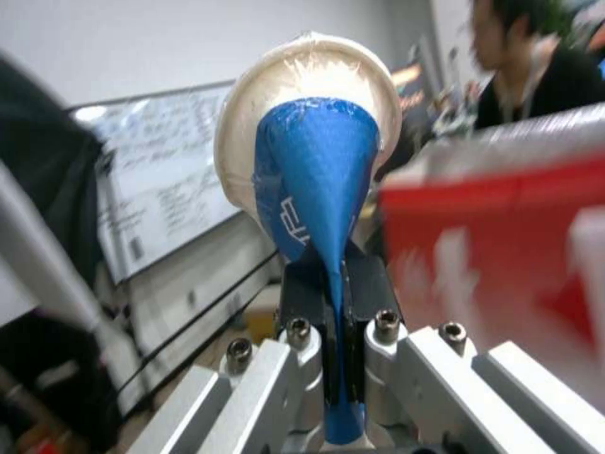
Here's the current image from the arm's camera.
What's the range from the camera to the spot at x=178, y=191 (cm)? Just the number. 239.5
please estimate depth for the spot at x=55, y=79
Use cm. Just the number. 188.3
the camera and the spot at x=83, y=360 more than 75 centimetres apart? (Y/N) Y
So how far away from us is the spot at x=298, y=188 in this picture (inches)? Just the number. 5.0
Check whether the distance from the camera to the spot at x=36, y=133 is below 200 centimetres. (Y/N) Y
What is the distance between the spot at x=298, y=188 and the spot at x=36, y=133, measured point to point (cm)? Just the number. 101.3
